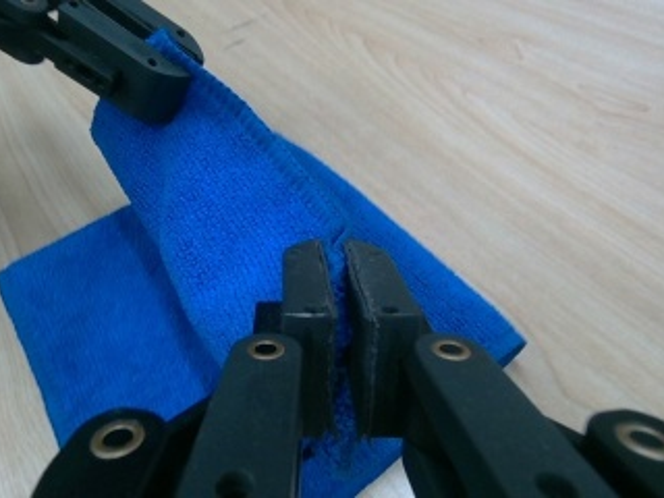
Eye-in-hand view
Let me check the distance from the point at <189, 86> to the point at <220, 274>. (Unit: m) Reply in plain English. Between the point at <189, 86> and the point at <220, 274>, the distance is 0.064 meters.
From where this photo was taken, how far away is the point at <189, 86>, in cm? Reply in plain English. The point at <189, 86> sits 14.2 centimeters from the camera.
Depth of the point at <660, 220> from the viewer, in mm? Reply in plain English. The range from the camera to the point at <660, 220> is 202 millimeters.
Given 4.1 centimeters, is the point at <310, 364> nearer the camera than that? No
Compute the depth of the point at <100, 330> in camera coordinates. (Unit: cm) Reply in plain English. The point at <100, 330> is at a depth of 17.5 centimeters.
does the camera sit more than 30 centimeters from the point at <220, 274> No
